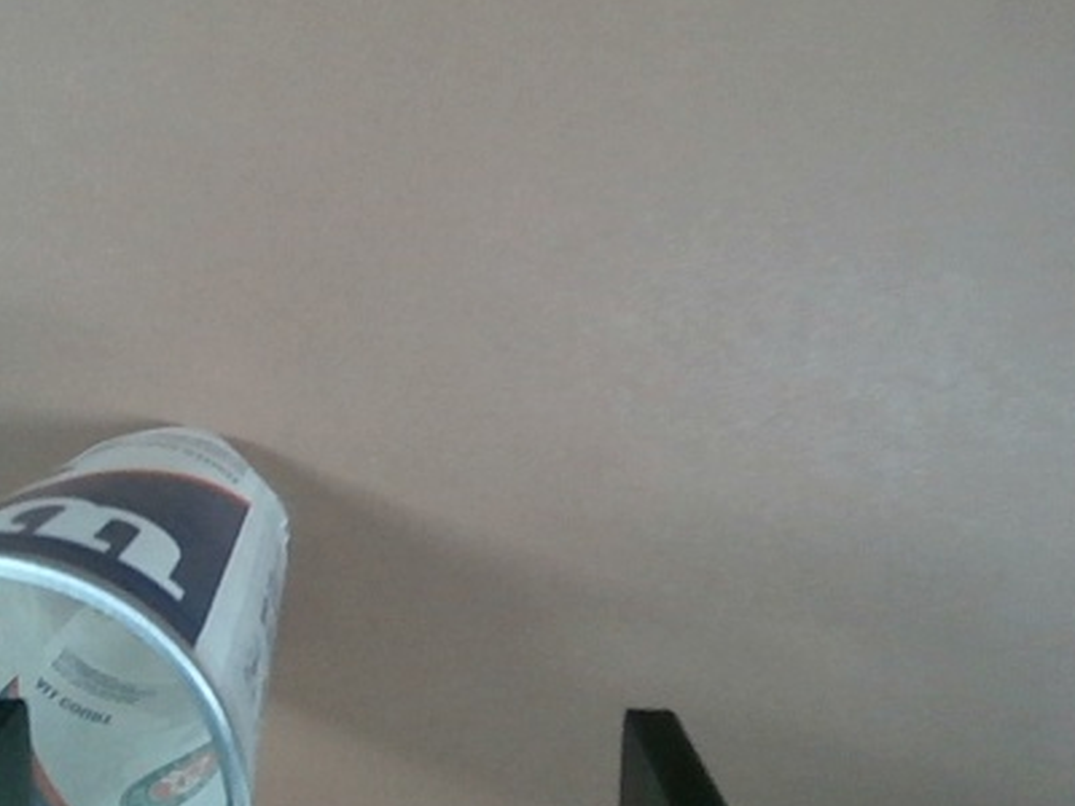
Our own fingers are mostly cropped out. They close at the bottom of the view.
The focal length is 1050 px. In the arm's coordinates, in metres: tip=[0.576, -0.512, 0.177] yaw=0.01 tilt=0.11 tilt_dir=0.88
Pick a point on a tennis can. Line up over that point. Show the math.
Tennis can: pixel (106, 608)
Spot straight below the gripper: (325, 561)
Offset right in the image ~ -0.030 m
Offset up in the image ~ 0.031 m, ignoring height (the point only appears below the landing spot because of the viewpoint)
Image right, in the arm's axes = (cos(yaw), sin(yaw)) = (cos(0.01), sin(0.01)) = (1.000, 0.010)
Image up, in the arm's axes = (-sin(yaw), cos(yaw)) = (-0.010, 1.000)
Move = offset right * image right + offset up * image up = -0.030 * (1.000, 0.010) + 0.031 * (-0.010, 1.000) = (-0.030, 0.031) m
Target = tip + move = (0.576, -0.512) + (-0.030, 0.031) = (0.546, -0.481) m
Distance to move = sqrt((-0.030)**2 + 0.031**2) = 0.043 m
Lined up before moving (within 0.02 m)? 0.043 >= 0.02, so no
